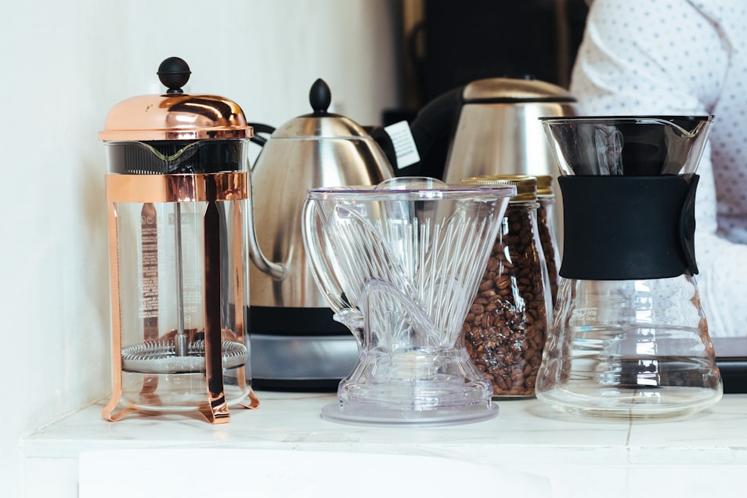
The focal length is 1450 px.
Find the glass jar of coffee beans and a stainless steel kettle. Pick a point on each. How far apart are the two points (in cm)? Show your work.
Glass jar of coffee beans: pixel (512, 297), depth: about 107.4 cm
Stainless steel kettle: pixel (278, 232), depth: about 115.9 cm
Gap in the image plane: about 18.3 cm
Depth gap = 115.9 - 107.4 = 8.5 cm
Total distance = sqrt(gap in the image plane^2 + depth gap^2) = sqrt(18.3^2 + 8.5^2) = 20.2 cm
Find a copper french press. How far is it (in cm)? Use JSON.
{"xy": [178, 253], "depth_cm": 104.2}
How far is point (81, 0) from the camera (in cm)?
108.8
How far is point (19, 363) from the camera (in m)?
0.997
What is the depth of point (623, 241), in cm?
99.9
